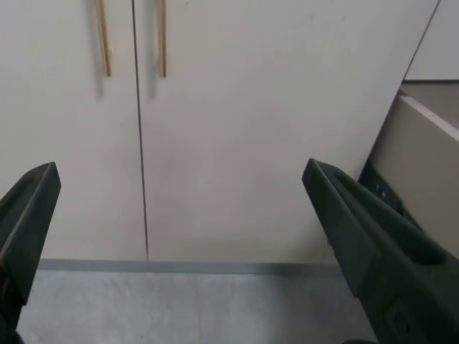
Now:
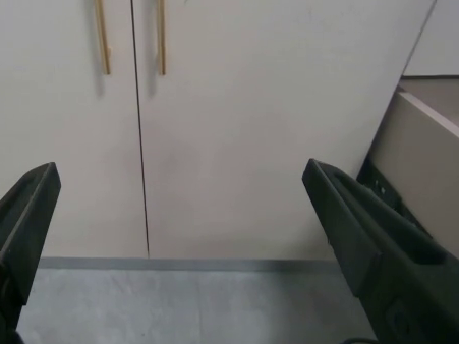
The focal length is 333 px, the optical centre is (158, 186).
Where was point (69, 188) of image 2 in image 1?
[69, 190]
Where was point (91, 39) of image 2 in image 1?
[91, 40]
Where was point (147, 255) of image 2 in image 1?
[146, 258]
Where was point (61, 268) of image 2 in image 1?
[60, 269]
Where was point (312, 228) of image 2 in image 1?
[313, 230]
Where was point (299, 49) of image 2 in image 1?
[301, 52]
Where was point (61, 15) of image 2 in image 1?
[62, 16]
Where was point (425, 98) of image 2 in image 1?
[427, 102]
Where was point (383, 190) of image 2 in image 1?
[383, 194]
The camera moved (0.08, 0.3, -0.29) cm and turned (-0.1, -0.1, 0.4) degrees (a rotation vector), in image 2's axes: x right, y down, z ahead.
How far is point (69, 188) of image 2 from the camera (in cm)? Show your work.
Same point in image 1: (69, 190)
Lens distortion: small
With the camera's turn undone = (69, 190) rotated by (0.1, 0.1, -0.4) degrees = (70, 190)
Shift in y = 190 - 188 = 2 px, too small to triangulate
Depth by eye ≈ 64.6 cm
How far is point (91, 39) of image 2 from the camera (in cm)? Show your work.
Same point in image 1: (91, 40)
Lens distortion: small
With the camera's turn undone = (91, 40) rotated by (0.1, 0.1, -0.4) degrees = (91, 40)
Shift in y = 40 - 39 = 1 px, too small to triangulate
Depth by eye ≈ 46.8 cm
